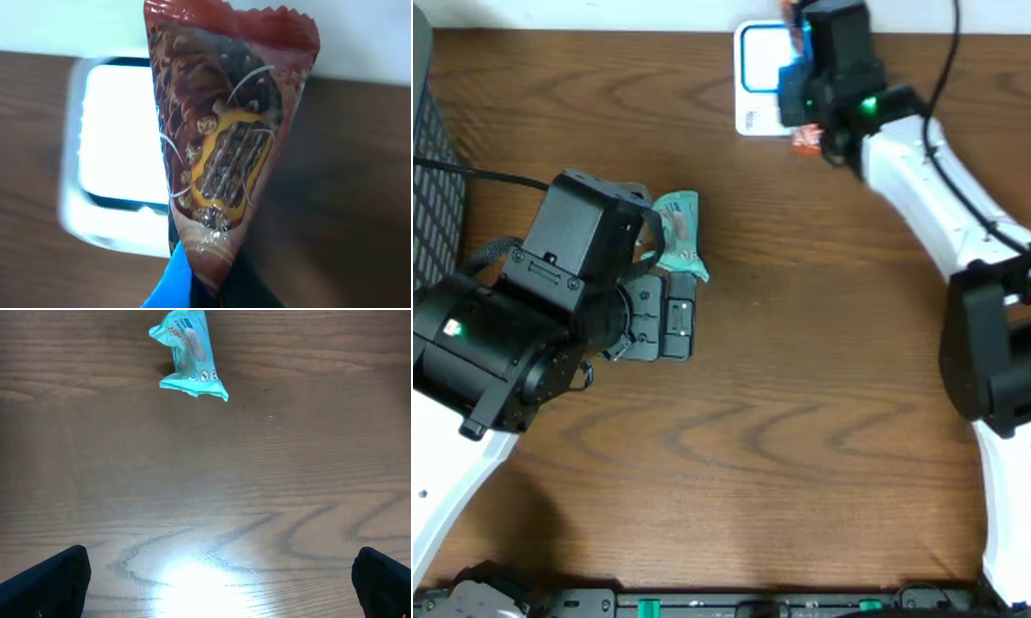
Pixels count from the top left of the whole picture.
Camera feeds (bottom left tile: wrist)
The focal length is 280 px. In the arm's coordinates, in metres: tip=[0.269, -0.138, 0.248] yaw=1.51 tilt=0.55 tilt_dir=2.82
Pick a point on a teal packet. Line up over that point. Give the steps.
Teal packet: pixel (189, 357)
Spot straight below the gripper: (187, 506)
Gap right in the image ≈ -0.001 m
Gap up in the image ≈ 0.171 m
Image right, in the arm's axes = (cos(yaw), sin(yaw)) = (cos(1.51), sin(1.51)) = (0.061, 0.998)
Image up, in the arm's axes = (-sin(yaw), cos(yaw)) = (-0.998, 0.061)
Move = gap right * image right + gap up * image up = -0.001 * (0.061, 0.998) + 0.171 * (-0.998, 0.061) = (-0.171, 0.009) m
Target = tip + move = (0.269, -0.138) + (-0.171, 0.009) = (0.098, -0.129) m
Length of the move = sqrt((-0.171)^2 + 0.009^2) = 0.171 m
Lined up already (within 0.02 m)? 0.171 >= 0.02, so no
